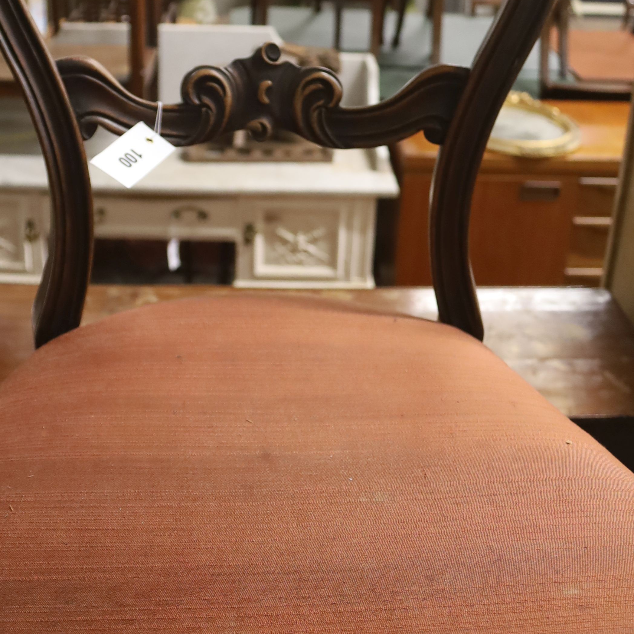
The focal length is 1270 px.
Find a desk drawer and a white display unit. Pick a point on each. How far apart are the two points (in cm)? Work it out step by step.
Desk drawer: pixel (165, 217), depth ≈ 303.4 cm
White display unit: pixel (163, 206), depth ≈ 302.6 cm
Difference in the image plane ≈ 2.6 cm
Depth difference = 303.4 - 302.6 = 0.8 cm
Total distance = √(difference in the image plane² + depth difference²) = √(2.6² + 0.8²) = 2.7 cm
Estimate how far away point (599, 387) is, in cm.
185.1
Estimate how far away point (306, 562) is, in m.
1.362
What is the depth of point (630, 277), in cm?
199.2
